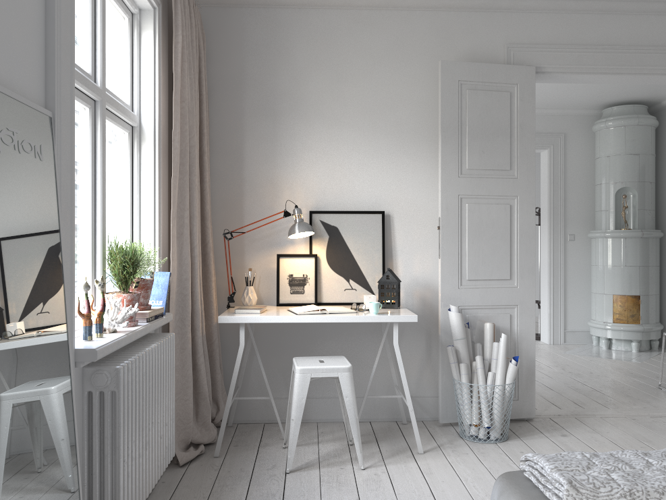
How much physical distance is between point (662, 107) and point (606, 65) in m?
3.39

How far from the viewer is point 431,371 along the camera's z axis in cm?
399

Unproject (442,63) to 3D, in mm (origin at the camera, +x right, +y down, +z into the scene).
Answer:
(699, -1191, 3820)

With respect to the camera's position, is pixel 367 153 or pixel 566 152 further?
pixel 566 152

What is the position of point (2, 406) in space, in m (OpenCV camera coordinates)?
(-0.76, 0.36, 1.38)

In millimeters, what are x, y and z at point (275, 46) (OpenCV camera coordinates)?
(-377, -1336, 3934)

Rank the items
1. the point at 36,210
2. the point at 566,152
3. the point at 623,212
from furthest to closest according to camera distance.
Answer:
the point at 566,152 → the point at 623,212 → the point at 36,210

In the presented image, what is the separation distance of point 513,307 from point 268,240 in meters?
1.67

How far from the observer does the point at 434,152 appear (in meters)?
3.98

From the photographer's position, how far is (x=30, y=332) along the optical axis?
154 cm

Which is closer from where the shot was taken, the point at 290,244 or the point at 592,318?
the point at 290,244

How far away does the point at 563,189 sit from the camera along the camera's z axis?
708 cm

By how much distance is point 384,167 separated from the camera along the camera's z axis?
397 centimetres

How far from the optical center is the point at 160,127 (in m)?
3.05

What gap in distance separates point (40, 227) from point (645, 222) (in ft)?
21.3

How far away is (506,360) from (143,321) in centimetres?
221

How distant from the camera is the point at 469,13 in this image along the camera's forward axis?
3988mm

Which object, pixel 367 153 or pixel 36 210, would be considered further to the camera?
pixel 367 153

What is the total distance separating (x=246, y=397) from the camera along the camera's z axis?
11.8 ft

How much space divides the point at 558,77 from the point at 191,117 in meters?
2.50

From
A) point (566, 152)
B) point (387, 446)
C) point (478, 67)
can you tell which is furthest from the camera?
point (566, 152)

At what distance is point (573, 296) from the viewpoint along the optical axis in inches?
280

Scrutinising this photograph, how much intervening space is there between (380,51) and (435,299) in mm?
1685
